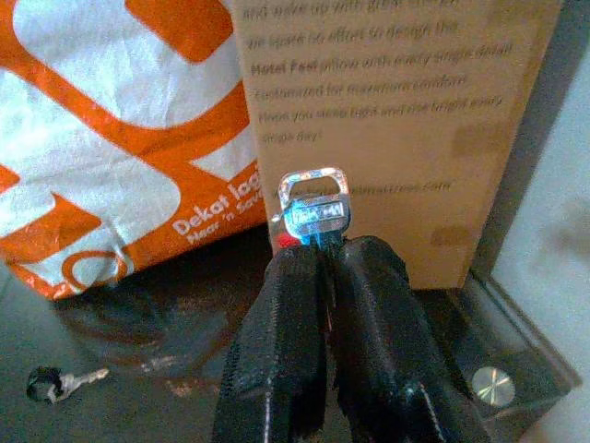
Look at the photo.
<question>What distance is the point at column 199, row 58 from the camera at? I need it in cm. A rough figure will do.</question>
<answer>It's roughly 27 centimeters from the lens.</answer>
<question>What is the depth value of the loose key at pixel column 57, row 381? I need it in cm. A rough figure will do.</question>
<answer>Maybe 31 centimeters.</answer>
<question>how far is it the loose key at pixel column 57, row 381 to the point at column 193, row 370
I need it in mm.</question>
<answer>Around 111 millimeters, point to point.</answer>
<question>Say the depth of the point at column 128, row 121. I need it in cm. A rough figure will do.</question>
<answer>Looks like 27 centimeters.</answer>
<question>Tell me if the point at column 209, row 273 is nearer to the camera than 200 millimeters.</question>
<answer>No.</answer>
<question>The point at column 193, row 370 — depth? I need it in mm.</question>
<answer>About 318 millimeters from the camera.</answer>
